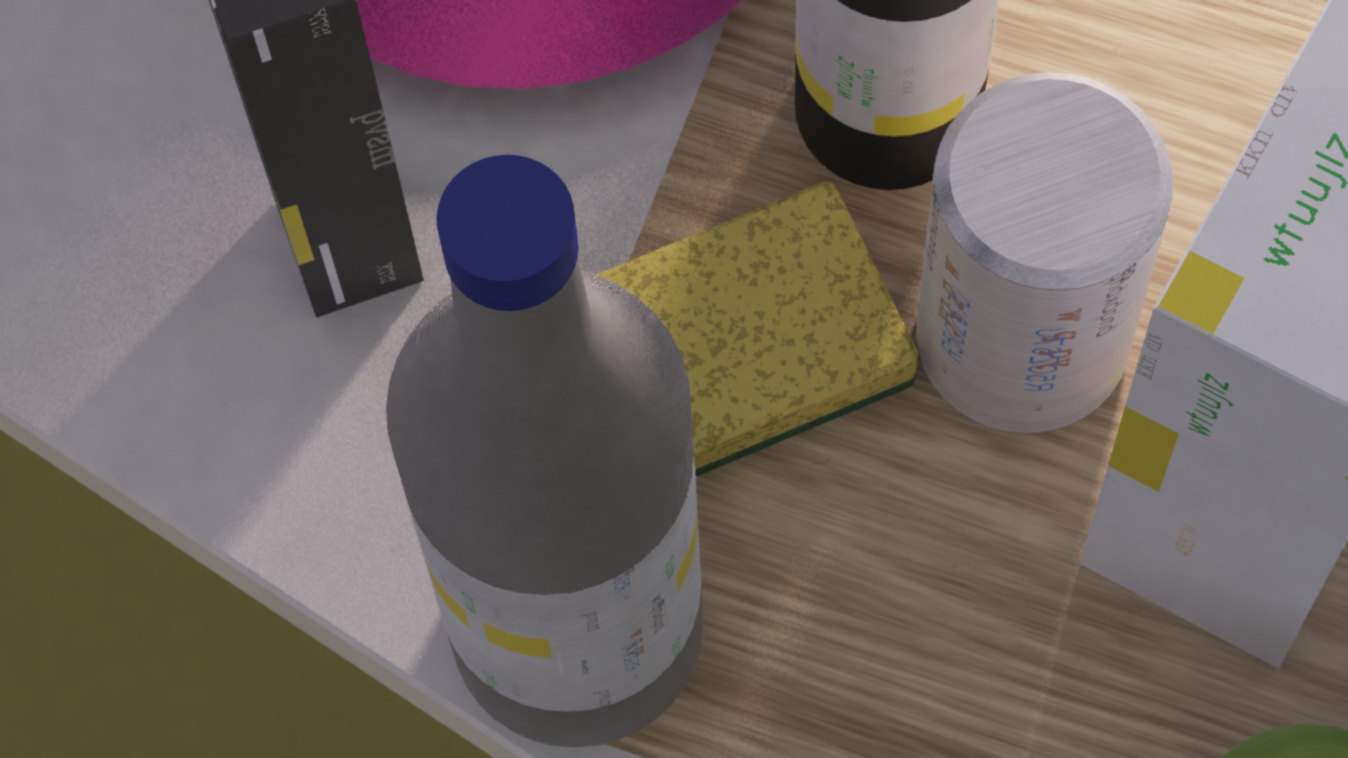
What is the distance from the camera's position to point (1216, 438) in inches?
34.01

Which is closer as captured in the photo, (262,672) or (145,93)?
(145,93)

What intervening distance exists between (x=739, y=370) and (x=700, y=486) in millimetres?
39

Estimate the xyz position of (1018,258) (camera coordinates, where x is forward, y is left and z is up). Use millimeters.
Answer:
(908, -94, 33)

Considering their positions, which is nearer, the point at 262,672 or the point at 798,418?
the point at 798,418

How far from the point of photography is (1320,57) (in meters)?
0.84

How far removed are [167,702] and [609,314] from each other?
1.20 metres

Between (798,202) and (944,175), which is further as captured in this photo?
(798,202)

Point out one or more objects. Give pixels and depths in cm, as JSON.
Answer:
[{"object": "sponge", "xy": [774, 323], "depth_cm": 100.8}, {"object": "bottle", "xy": [549, 469], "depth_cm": 79.3}]

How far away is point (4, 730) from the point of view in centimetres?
193.5

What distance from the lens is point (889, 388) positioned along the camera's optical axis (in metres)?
1.02

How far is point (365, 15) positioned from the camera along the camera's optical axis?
106.0 cm

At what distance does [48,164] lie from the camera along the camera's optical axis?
1.06 m

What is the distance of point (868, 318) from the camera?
1008mm

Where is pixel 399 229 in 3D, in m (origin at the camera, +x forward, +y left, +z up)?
(1.002, 0.083, 0.045)

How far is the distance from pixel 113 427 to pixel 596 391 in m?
0.29

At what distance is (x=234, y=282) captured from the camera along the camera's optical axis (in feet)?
3.43

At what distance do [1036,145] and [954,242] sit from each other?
1.40 inches
